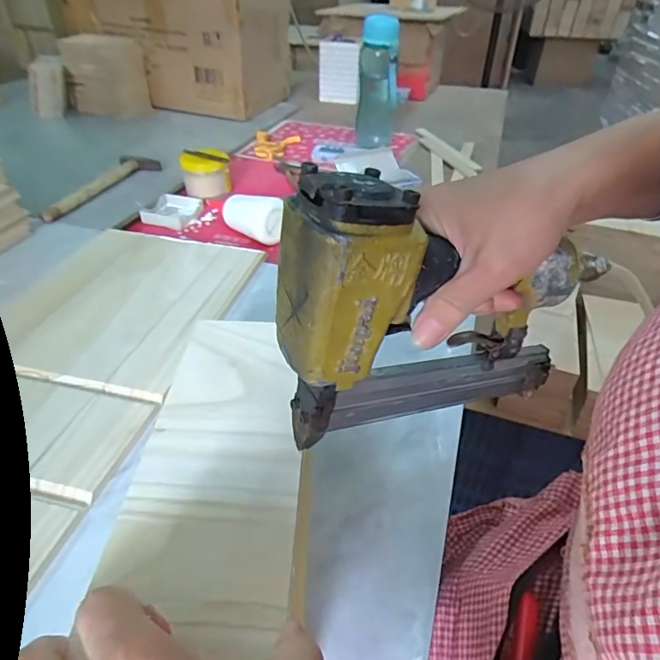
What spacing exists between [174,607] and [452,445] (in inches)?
9.51

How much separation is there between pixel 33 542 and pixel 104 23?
119.9 cm

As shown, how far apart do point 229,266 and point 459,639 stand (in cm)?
44.4

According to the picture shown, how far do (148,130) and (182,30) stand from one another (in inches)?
9.00

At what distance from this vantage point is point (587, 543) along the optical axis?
0.530 ft

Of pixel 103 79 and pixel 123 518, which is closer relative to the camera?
pixel 123 518

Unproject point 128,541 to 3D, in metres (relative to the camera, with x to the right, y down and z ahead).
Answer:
(-0.109, 0.114, 0.258)

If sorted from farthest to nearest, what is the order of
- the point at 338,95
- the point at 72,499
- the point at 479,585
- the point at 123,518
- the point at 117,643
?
the point at 338,95, the point at 72,499, the point at 479,585, the point at 123,518, the point at 117,643

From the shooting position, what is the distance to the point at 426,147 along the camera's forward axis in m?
1.04

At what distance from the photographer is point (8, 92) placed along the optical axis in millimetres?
1231

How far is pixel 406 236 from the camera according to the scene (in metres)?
0.22

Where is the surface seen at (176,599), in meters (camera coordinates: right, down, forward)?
(-0.076, 0.132, 0.235)

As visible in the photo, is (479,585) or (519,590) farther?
(479,585)

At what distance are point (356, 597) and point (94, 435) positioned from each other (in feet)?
0.77

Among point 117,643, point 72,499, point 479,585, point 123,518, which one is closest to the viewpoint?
point 117,643

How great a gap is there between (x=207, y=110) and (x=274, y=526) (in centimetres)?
112.2

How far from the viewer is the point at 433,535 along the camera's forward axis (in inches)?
13.19

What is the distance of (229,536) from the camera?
10.33 inches

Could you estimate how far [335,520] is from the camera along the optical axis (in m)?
0.34

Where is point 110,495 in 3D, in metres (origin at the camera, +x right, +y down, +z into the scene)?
(-0.159, 0.120, 0.346)

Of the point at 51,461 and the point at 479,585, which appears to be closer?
the point at 479,585

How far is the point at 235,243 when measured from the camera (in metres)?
0.70

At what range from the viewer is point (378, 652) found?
0.28 meters
